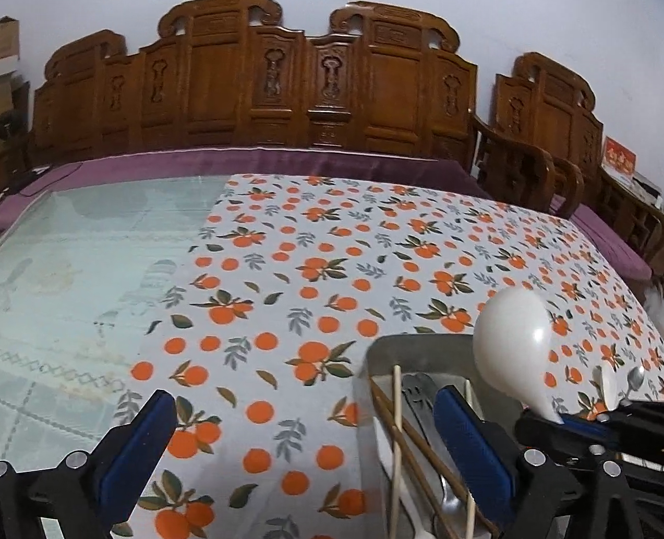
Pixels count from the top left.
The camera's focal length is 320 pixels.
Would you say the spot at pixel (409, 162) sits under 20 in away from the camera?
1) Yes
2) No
2

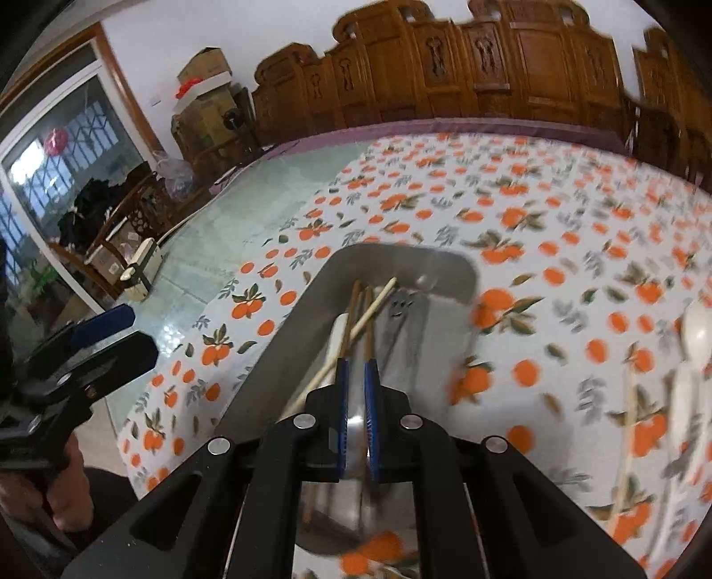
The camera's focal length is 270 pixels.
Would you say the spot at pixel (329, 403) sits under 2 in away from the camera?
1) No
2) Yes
1

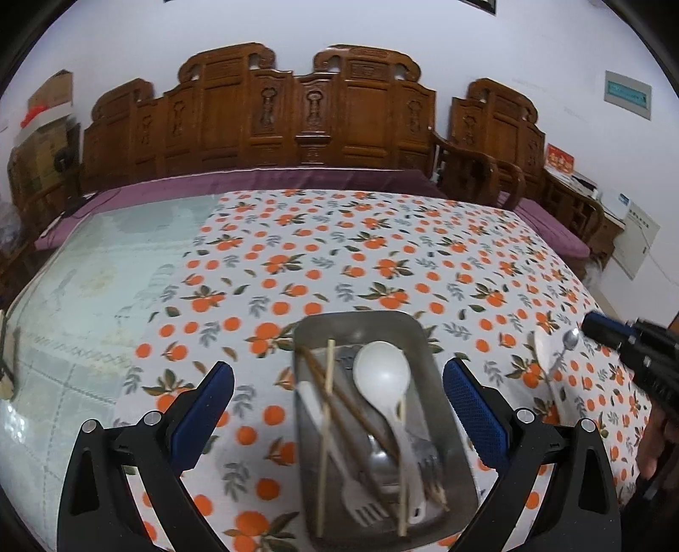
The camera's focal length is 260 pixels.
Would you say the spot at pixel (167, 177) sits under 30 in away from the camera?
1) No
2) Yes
1

